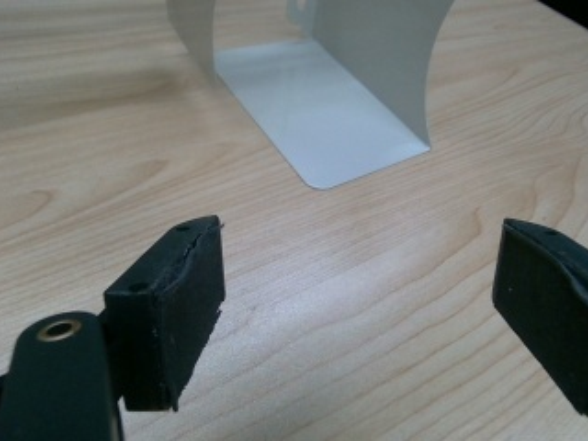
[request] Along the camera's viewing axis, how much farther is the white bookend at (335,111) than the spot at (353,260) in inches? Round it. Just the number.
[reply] 3
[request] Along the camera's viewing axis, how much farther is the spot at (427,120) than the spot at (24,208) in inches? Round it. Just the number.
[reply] 3
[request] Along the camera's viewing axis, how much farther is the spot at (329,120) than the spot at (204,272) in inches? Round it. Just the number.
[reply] 6
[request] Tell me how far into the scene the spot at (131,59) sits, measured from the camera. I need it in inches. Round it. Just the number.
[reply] 10
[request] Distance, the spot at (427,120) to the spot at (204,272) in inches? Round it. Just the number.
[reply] 8
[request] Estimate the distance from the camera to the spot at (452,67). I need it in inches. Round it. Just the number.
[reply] 12
